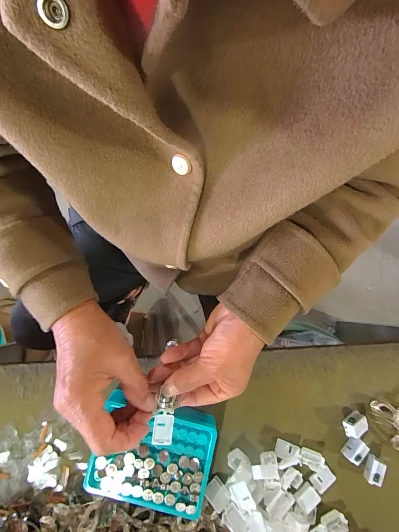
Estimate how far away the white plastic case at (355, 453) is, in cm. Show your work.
Edges: (344, 444), (365, 457)
Physical size ≈ 2.9 cm
Size in the image = √((365 − 344)² + (457 − 444)²) = 25 px
Focal length ≈ 270 px
Distance from the camera = focal length × physical size / size in the image = 270 × 2.9 / 25 = 31.3 cm
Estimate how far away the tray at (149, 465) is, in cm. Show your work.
Edges: (91, 455), (207, 485)
Physical size ≈ 13.8 cm
Size in the image = √((207 − 91)² + (485 − 455)²) = 120 px
Distance from the camera = focal length × physical size / size in the image = 270 × 13.8 / 120 = 31.1 cm
